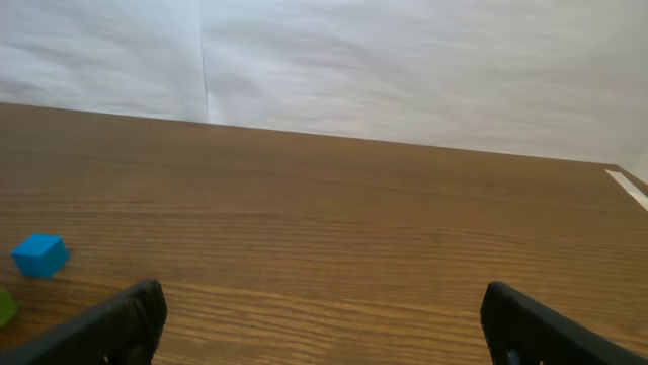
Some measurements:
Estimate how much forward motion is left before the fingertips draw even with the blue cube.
roughly 149 millimeters
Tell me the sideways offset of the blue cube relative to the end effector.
left by 251 millimeters
